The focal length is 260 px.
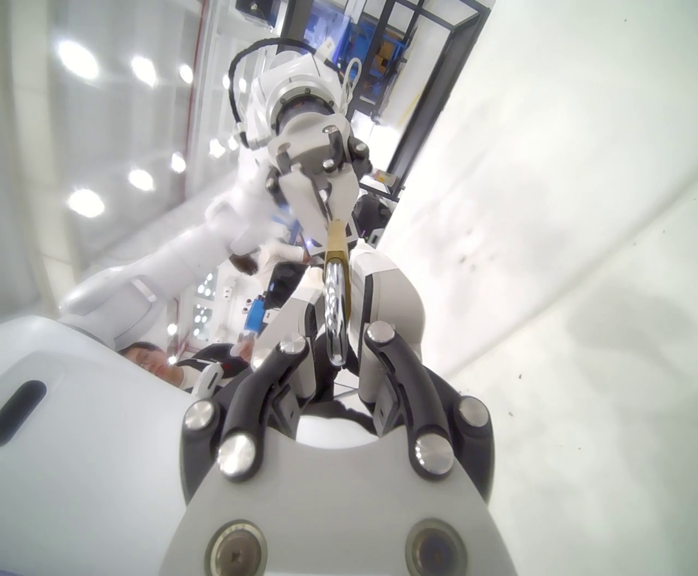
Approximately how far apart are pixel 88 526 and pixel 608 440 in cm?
41.2

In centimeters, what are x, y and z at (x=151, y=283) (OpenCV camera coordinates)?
(-32.2, 1.3, 42.7)

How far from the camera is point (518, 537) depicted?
157 mm

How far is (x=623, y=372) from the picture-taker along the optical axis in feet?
0.450

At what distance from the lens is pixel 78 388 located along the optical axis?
262mm

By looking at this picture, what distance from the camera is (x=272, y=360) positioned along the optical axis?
8.3 cm

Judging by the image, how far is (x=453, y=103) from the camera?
18.46 inches

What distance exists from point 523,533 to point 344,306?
0.201 meters

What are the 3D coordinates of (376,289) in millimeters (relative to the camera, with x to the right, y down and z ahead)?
(12, 5, 102)

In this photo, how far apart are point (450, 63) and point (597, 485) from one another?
149.5cm

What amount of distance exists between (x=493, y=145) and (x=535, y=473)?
0.341m

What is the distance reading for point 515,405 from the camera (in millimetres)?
195

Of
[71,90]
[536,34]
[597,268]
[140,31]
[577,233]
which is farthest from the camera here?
[140,31]

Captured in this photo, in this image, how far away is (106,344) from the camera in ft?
1.261

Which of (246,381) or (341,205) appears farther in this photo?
(341,205)

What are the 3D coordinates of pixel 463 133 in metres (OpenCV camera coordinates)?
(0.185, -0.222, 0.399)

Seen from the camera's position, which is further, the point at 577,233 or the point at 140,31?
the point at 140,31

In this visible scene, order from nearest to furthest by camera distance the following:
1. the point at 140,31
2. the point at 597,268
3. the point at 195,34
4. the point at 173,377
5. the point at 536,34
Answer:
the point at 597,268 → the point at 536,34 → the point at 173,377 → the point at 140,31 → the point at 195,34

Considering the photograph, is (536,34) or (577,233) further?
(536,34)

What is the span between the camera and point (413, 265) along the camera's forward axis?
0.429m

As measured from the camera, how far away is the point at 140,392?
30.7 centimetres

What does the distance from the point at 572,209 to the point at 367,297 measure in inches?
8.09

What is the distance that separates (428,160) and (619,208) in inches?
15.11
